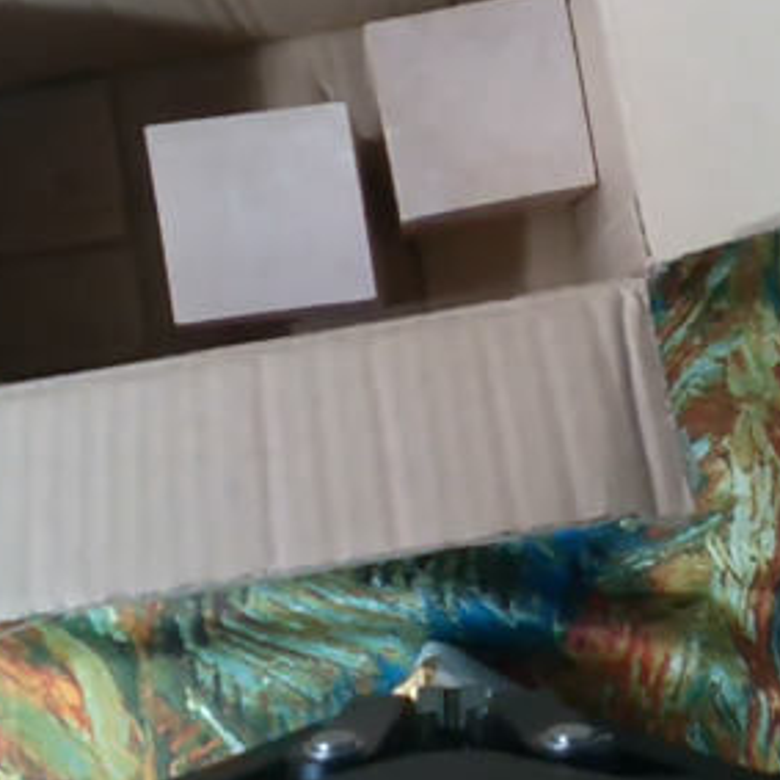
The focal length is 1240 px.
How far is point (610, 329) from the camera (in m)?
0.28
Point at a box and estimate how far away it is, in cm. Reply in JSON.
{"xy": [469, 62], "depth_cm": 35.9}
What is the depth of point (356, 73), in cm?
42.3
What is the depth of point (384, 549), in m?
0.26
